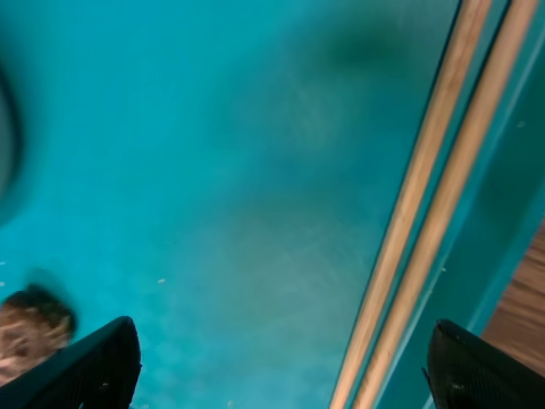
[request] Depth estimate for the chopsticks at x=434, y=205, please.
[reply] 12.4 centimetres
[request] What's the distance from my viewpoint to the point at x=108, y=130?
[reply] 15.0 centimetres
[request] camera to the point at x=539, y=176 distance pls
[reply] 10.4 centimetres
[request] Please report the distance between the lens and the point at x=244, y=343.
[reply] 16.9 centimetres
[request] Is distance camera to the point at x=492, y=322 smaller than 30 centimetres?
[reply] yes
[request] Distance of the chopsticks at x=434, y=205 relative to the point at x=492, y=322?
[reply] 5.5 centimetres
